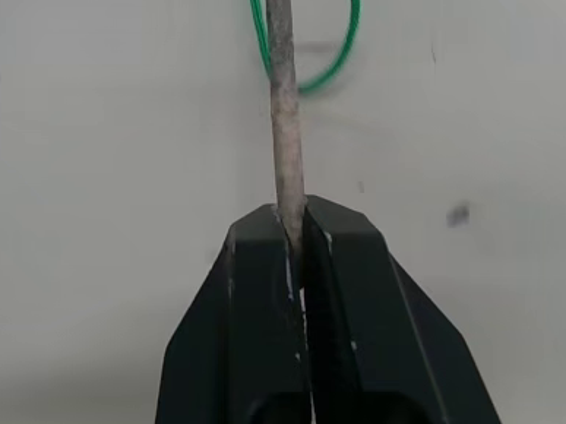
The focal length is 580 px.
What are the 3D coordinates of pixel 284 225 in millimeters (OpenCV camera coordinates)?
(0, 2, 90)

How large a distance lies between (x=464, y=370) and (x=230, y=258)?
0.031 meters

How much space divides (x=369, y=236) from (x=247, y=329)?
0.078ft

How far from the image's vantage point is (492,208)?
0.130 meters

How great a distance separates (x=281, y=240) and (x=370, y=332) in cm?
1.8

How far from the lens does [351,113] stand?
127 mm

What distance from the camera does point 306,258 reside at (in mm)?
86

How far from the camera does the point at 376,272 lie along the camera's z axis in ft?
0.243

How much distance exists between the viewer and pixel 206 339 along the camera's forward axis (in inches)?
2.70

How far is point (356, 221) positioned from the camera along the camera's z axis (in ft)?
0.276

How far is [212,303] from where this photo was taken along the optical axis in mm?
73

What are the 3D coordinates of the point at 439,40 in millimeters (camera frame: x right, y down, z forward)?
(37, -41, 136)

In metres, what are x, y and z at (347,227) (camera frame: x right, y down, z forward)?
(0.009, 0.002, 0.082)

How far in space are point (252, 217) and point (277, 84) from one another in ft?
0.077

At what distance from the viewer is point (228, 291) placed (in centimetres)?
7.1

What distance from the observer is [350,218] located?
8.5 cm
